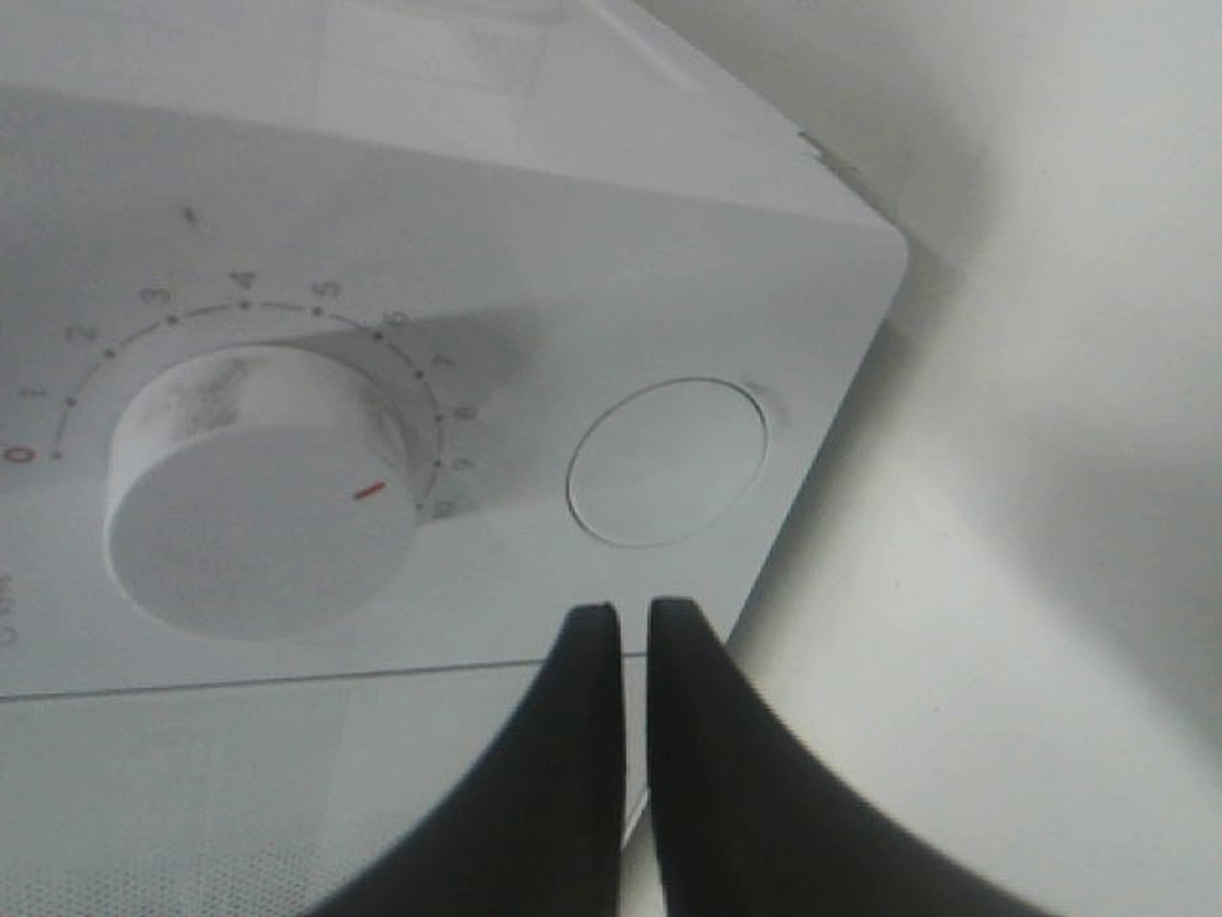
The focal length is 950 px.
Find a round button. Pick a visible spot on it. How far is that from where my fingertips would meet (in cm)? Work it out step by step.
Where the fingertips would meet: pixel (613, 671), depth ≈ 12.0 cm
Round button: pixel (669, 459), depth ≈ 16.0 cm
Forward = object depth - fingertip depth = 16.0 - 12.0 = 4.0 cm
Right of the fingertips ≈ 0.9 cm
Down from the fingertips ≈ -2.5 cm
Distance = √(forward² + right² + down²) = √(4.0² + 0.9² + (-2.5)²) = 4.8 cm
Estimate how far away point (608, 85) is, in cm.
17.7
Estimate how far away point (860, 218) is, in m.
0.149
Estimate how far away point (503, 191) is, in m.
0.123
